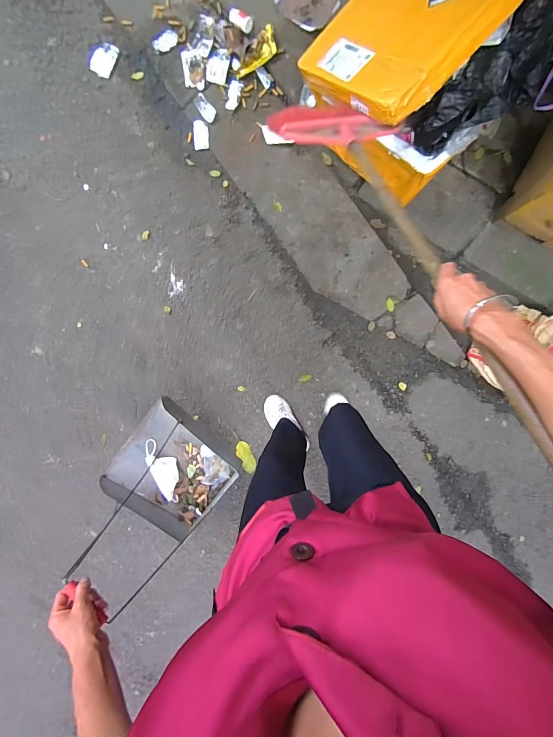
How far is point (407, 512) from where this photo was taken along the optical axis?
50.2 cm

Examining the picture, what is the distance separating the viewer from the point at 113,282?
1283mm

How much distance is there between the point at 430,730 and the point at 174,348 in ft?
4.042

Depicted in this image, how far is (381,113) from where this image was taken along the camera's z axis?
0.723m

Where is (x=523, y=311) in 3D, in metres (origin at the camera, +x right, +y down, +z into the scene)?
(0.850, -0.197, 1.186)

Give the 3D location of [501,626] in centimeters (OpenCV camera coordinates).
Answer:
(11.5, 13.2, 17.6)

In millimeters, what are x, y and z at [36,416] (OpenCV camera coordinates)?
(-932, 188, 1343)

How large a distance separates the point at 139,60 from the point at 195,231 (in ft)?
2.052

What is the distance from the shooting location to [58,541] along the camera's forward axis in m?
1.430

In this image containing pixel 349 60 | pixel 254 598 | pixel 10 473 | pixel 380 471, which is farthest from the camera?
pixel 10 473

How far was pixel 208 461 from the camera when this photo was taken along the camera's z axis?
1088 millimetres

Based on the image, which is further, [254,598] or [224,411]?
[224,411]

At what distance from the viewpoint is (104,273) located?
50.43 inches

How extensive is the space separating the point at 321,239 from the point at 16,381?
4.174ft

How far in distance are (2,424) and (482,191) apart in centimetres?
192.5

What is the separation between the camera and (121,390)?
1.316 metres

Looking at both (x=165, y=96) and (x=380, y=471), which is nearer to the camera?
(x=380, y=471)

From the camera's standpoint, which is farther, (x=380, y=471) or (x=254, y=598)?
(x=380, y=471)

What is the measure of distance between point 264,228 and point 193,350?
1.653 ft

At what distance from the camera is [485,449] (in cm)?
122.2

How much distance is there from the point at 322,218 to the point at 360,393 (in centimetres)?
62.4

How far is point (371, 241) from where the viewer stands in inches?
46.98

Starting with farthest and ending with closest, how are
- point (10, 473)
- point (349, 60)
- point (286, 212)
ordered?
point (10, 473), point (286, 212), point (349, 60)
